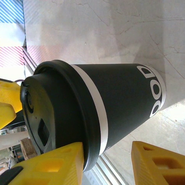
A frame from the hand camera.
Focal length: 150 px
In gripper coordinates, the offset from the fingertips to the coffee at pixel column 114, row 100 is 0.5 cm right, 2.3 cm up and 2.2 cm forward.
